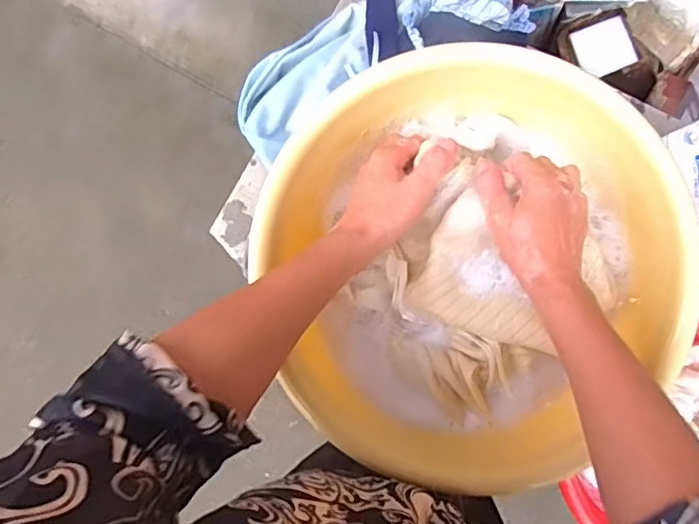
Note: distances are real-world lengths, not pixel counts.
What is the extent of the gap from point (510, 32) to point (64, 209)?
1.203 metres

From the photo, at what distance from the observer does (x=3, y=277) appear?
5.061 ft

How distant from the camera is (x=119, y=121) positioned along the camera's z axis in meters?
1.561

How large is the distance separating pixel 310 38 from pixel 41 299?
3.272ft

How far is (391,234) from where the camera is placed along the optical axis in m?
0.489

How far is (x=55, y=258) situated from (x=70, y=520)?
1.423m

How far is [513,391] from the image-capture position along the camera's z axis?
22.10 inches

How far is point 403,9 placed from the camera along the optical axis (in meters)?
0.950

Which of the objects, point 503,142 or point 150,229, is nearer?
point 503,142

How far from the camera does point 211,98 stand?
1562mm

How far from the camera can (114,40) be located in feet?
5.236

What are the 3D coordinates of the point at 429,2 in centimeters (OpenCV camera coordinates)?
(13.7, -44.2, 93.7)

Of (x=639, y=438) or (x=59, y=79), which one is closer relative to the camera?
(x=639, y=438)

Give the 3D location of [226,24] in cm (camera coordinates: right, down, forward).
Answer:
(-33.4, -65.3, 157.0)

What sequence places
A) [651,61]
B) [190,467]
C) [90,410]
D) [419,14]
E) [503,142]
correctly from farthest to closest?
[651,61] > [419,14] > [503,142] > [190,467] > [90,410]

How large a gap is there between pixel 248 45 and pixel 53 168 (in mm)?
599

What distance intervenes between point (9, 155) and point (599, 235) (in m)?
1.536

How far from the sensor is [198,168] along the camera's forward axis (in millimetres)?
1555

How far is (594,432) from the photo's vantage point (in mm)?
390

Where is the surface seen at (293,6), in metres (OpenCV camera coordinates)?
(-0.150, -0.702, 1.546)

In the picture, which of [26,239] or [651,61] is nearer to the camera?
[651,61]

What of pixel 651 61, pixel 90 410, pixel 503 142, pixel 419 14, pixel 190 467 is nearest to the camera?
pixel 90 410

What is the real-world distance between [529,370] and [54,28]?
1.625m
